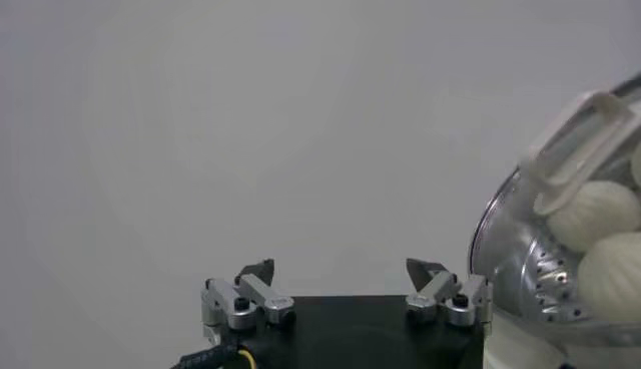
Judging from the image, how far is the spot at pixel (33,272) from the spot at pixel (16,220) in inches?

4 inches

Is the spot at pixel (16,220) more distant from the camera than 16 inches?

Yep

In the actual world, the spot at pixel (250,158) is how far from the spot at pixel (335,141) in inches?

6 inches

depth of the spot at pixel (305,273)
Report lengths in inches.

23 inches

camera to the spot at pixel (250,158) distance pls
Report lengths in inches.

23 inches

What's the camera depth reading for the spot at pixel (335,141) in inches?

23 inches

